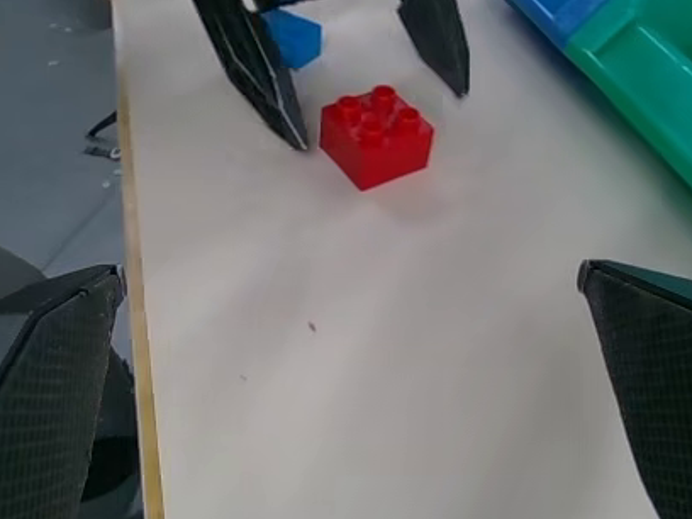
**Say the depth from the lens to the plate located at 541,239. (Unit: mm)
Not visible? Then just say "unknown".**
unknown

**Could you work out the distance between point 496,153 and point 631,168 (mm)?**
53 millimeters

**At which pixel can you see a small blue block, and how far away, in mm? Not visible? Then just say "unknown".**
295,36, 282 millimeters

